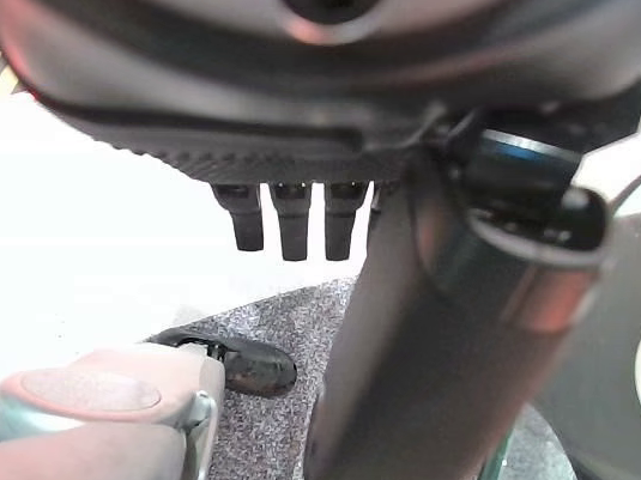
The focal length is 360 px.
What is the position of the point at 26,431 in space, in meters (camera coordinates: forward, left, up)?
(0.147, 0.124, -0.081)

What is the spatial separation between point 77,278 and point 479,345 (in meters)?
0.55

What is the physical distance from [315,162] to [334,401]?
5.1 cm

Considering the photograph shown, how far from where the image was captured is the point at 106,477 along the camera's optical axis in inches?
5.16

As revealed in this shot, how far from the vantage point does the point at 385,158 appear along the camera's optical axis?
6.5cm

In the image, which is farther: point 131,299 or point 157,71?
point 131,299

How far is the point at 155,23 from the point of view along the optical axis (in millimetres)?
47

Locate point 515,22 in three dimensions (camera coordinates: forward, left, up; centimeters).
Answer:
(4.4, -2.2, 2.5)

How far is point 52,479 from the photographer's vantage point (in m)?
0.12

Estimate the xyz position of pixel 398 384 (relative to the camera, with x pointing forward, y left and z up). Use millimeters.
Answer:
(61, -13, -25)

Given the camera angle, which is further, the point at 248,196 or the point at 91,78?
the point at 248,196

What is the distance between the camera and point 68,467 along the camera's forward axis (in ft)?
0.41

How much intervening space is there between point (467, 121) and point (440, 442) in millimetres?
55

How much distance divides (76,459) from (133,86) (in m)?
0.14

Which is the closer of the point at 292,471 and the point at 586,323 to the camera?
the point at 586,323

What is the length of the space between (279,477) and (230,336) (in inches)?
7.52

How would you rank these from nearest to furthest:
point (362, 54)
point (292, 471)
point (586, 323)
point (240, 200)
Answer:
point (362, 54)
point (240, 200)
point (586, 323)
point (292, 471)

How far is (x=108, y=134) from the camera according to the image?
6.5 centimetres

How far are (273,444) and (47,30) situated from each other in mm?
504

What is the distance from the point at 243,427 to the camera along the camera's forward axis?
0.46 m

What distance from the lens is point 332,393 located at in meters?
0.08

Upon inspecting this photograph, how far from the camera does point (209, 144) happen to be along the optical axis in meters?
0.06

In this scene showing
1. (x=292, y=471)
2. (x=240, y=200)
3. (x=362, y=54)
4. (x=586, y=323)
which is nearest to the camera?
(x=362, y=54)
